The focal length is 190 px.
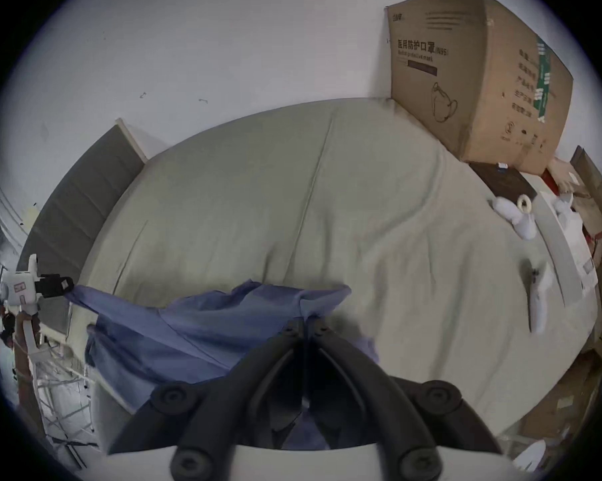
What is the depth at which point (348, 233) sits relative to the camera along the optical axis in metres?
0.296

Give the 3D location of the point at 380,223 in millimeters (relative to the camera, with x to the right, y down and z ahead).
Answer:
(130, -28, 295)

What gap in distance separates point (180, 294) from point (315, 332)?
12.22 inches

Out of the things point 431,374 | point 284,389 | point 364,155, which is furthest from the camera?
point 364,155

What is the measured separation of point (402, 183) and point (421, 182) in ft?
0.141

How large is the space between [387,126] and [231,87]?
72.7 cm

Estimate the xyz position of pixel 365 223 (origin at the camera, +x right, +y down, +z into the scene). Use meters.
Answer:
(0.106, -0.028, 0.300)

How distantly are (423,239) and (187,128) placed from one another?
1176mm

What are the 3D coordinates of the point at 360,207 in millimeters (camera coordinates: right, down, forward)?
(104, -59, 321)

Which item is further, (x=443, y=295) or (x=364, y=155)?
(x=364, y=155)

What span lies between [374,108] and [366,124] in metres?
0.198

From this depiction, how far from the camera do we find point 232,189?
1.400 feet

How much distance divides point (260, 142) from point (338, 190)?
35.2 cm

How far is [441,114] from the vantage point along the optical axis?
0.377 metres

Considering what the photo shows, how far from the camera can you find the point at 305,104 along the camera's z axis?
71.7cm

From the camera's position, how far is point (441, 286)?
0.217 meters

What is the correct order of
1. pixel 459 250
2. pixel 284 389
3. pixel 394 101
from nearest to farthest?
pixel 284 389 → pixel 459 250 → pixel 394 101

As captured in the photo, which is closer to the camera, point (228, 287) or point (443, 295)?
point (443, 295)

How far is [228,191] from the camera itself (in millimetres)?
427

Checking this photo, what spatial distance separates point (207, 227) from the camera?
0.371m

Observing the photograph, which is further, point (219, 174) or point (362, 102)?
point (362, 102)

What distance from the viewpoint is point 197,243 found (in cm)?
35.2

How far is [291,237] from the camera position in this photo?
31.3cm
